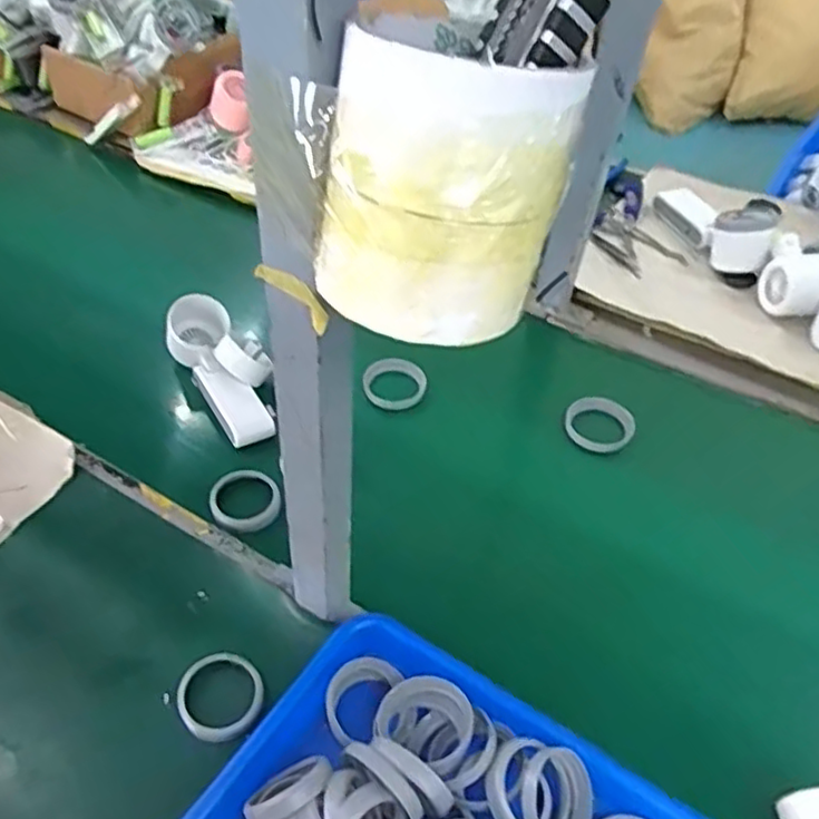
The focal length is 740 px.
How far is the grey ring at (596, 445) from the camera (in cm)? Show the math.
Edges: (562, 425), (636, 425)
True span: about 6.9 cm
Span in the image = 636 - 562 = 74 px
Distance = focal length * true span / span in the image = 740 * 6.9 / 74 = 69.0 cm
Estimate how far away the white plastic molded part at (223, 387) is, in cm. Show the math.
Edges: (178, 298), (273, 436)
True span: about 16.2 cm
Span in the image = sqrt((273 - 178)^2 + (436 - 298)^2) = 168 px
Distance = focal length * true span / span in the image = 740 * 16.2 / 168 = 71.4 cm
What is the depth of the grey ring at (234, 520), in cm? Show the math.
Edges: (208, 501), (282, 501)
True span: about 6.5 cm
Span in the image = 282 - 208 = 74 px
Distance = focal length * true span / span in the image = 740 * 6.5 / 74 = 65.0 cm
